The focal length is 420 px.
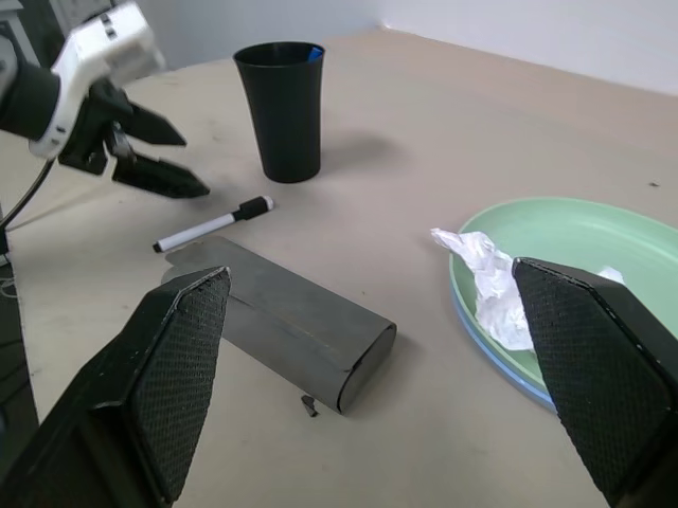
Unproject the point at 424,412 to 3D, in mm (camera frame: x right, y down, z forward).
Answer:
(50, 87, 230)

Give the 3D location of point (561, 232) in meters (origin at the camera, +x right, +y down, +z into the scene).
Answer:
(0.176, -0.017, 0.321)

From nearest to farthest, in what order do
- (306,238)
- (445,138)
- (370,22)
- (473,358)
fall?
(473,358) < (306,238) < (445,138) < (370,22)

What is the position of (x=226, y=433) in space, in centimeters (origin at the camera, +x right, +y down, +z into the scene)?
(-5.8, 9.7, 22.5)

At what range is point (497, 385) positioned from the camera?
0.786 ft

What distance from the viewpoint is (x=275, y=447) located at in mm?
218

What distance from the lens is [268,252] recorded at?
0.344m

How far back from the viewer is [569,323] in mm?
78

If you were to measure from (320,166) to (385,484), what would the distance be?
32.8 cm

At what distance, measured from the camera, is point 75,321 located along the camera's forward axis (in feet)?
0.964

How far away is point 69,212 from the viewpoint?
40.3cm

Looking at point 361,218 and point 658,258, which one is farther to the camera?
point 361,218

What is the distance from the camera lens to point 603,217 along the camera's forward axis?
1.053ft

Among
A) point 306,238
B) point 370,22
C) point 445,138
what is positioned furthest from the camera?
point 370,22

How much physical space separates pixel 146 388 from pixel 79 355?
254mm

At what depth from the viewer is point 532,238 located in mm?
318

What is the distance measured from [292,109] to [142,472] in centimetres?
36.0

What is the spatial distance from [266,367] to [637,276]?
0.258 metres

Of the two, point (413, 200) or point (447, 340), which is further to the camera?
point (413, 200)

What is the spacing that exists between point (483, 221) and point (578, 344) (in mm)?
256

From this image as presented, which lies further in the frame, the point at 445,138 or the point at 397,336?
the point at 445,138

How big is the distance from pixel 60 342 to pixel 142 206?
163 millimetres

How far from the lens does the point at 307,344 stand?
9.04 inches
